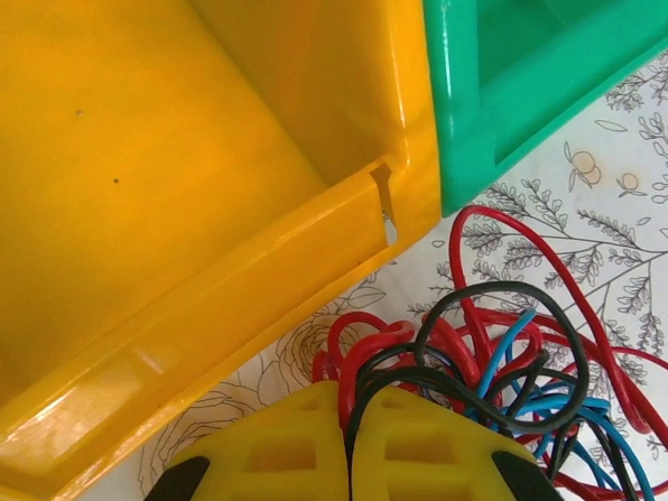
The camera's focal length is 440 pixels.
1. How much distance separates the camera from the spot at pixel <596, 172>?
16.2 centimeters
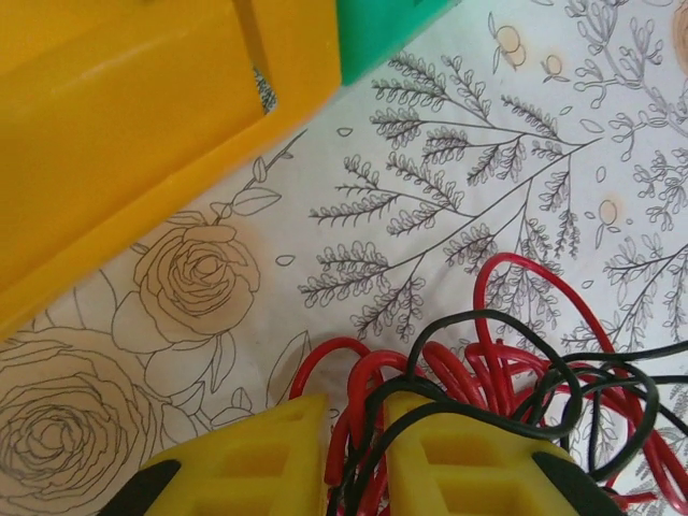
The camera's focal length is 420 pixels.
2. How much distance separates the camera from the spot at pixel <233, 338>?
9.8 centimeters
